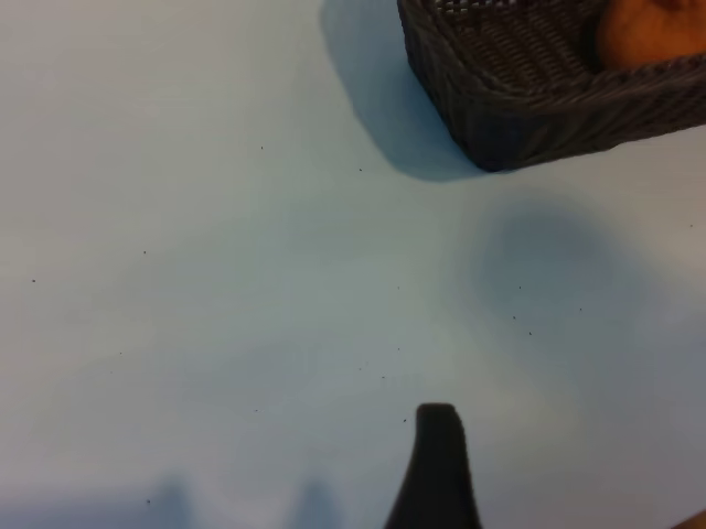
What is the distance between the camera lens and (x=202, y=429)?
7.21 inches

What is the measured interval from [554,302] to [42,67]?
0.828 ft

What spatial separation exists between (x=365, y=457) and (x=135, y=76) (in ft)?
0.662

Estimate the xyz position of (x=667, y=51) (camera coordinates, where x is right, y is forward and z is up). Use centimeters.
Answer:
(14.5, 27.2, 9.4)

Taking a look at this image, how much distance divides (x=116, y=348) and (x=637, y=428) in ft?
0.581

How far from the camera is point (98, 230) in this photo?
0.222 metres

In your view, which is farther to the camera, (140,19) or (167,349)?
(140,19)

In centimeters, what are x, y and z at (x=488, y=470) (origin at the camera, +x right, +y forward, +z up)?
(4.0, 17.9, -6.9)

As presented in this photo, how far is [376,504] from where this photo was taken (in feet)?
0.567

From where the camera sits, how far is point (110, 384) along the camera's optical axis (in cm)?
19.0

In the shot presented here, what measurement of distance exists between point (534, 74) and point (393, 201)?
4.49 inches

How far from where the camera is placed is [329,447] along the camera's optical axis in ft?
0.596

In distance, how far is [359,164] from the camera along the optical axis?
9.56 inches

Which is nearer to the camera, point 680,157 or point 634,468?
point 634,468

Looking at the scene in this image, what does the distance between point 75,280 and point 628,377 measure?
0.200 meters

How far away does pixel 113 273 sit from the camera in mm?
212

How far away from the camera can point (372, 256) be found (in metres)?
0.219

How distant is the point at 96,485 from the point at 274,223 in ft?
0.352

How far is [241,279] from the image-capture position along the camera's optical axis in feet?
0.696

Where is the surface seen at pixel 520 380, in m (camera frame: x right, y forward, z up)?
(0.054, 0.195, -0.045)

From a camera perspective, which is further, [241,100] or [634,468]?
[241,100]
